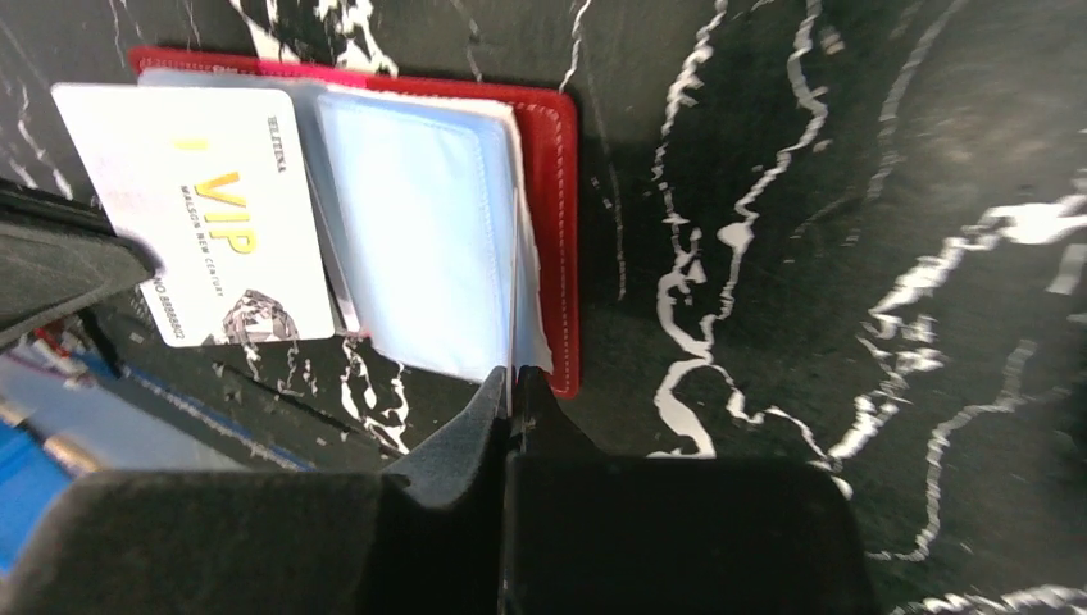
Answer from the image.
The width across the pale credit card seen at (x=190, y=150) works out to 0.054 meters.
The pale credit card seen at (x=190, y=150) appears at a camera distance of 0.146 meters.
